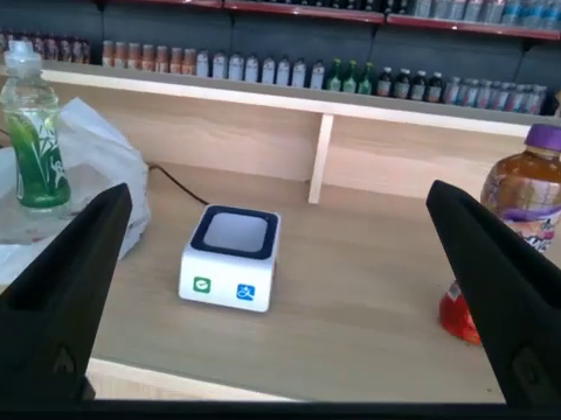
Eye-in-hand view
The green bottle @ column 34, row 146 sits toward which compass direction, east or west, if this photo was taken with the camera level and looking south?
East

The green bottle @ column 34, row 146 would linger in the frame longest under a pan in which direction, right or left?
Left

